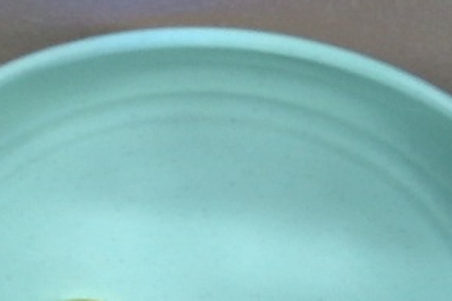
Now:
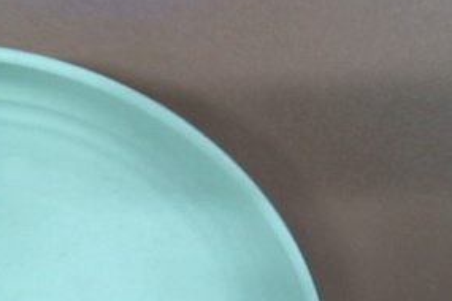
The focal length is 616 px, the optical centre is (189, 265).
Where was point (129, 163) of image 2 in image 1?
[446, 225]
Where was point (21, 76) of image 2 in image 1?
[382, 101]
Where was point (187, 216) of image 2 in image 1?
out of view
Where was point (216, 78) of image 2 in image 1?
out of view
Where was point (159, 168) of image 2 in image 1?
out of view
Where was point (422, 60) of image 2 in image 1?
out of view
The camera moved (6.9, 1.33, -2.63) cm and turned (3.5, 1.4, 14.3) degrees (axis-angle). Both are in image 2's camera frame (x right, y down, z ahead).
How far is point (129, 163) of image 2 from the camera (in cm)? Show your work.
Match in image 1: (446, 225)
Lens distortion: small
Corrected for the turn = (446, 225) rotated by (-3.5, -1.4, -14.3) degrees = (415, 203)
Disparity in x = 415 - 129 = 286 px
Pixels from centre = 415 - 189 = 226 px
Depth = (focal length × move right - pixels from centre × move ahead) / disparity = (616 × 6.9 - 226 × (-2.63)) / 286 = (4250.4 - (-594.38)) / 286 = 4844.78 / 286 = 16.9 cm
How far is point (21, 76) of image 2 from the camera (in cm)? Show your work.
Match in image 1: (382, 101)
Lens distortion: small
Corrected for the turn = (382, 101) rotated by (-3.5, -1.4, -14.3) degrees = (322, 102)
Disparity in x = 322 - 21 = 301 px
Pixels from centre = 322 - 189 = 133 px
Depth = (focal length × move right - pixels from centre × move ahead) / disparity = (616 × 6.9 - 133 × (-2.63)) / 301 = (4250.4 - (-349.79)) / 301 = 4600.19 / 301 = 15.3 cm
